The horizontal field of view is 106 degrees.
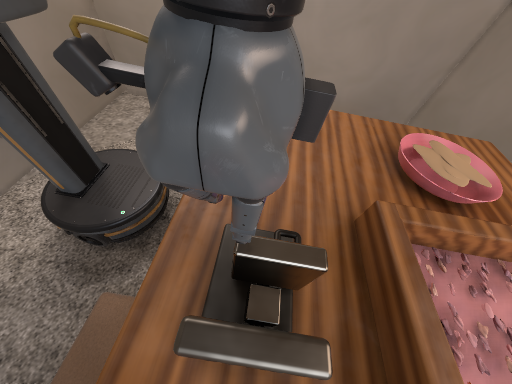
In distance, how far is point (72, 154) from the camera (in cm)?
94.5

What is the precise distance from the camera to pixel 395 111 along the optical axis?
190.5 cm

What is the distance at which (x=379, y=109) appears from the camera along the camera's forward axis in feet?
6.27

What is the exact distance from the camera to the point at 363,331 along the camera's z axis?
1.192 feet

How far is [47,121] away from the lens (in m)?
0.81

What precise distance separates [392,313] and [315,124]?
387 mm

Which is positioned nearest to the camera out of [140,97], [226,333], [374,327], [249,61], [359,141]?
[249,61]

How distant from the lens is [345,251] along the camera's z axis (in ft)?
1.50

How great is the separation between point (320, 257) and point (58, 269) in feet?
4.69

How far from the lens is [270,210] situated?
49.8 centimetres

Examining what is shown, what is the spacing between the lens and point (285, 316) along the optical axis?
1.091 ft

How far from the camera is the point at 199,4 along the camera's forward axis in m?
0.06

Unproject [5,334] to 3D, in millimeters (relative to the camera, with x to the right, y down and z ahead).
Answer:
(-1120, 637, 870)

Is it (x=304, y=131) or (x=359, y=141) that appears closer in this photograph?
(x=304, y=131)

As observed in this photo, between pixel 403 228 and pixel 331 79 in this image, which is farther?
pixel 331 79

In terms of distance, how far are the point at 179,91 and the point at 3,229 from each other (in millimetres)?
1806

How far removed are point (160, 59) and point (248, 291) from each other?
0.33 m

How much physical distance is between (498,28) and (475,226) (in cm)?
186.4

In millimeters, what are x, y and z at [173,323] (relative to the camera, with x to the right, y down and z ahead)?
(-141, 225, 333)

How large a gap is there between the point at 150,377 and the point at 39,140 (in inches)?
39.64

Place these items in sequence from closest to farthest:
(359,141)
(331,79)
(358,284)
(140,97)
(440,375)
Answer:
(440,375), (358,284), (359,141), (331,79), (140,97)

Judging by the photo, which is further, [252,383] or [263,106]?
[252,383]

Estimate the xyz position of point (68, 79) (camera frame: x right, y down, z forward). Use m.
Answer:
(-1.472, -0.883, 1.528)
